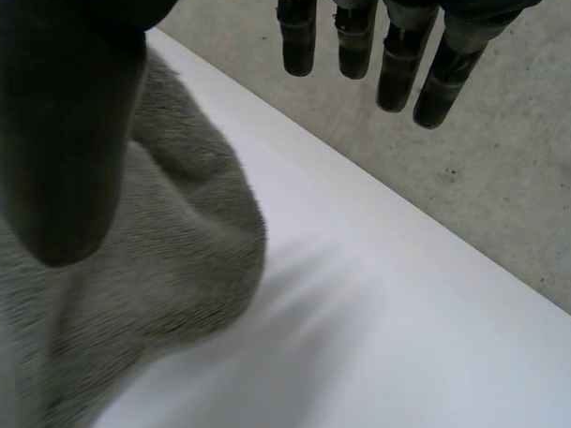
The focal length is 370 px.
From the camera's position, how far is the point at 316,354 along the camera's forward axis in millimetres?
279

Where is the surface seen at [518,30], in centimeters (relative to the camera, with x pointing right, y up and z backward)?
(30.7, 24.2, -48.1)

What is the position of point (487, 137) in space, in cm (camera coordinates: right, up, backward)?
(28.9, 11.0, -52.7)

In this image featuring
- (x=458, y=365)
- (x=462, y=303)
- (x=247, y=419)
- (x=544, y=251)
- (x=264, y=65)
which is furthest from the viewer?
(x=264, y=65)

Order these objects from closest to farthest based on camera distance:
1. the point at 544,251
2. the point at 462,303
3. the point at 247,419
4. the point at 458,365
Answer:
the point at 247,419
the point at 458,365
the point at 462,303
the point at 544,251

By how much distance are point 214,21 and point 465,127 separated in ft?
1.757

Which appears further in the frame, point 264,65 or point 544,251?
point 264,65

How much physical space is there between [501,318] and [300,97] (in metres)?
0.473

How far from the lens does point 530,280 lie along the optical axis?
1.756ft

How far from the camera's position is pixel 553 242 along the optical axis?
510mm

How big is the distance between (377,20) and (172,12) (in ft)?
1.591

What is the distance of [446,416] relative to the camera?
0.947 ft

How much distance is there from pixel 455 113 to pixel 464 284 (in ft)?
0.824

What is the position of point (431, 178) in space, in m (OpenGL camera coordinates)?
(0.230, 0.056, -0.582)

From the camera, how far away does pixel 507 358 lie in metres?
0.375

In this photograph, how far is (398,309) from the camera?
1.200ft

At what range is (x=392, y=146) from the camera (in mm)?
605

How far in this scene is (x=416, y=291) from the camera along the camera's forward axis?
1.319ft

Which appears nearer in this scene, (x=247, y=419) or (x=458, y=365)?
(x=247, y=419)

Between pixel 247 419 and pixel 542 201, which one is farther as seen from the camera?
pixel 542 201

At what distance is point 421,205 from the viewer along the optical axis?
59.8cm

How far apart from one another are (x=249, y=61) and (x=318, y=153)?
0.262 metres

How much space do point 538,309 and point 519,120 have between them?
0.839 ft
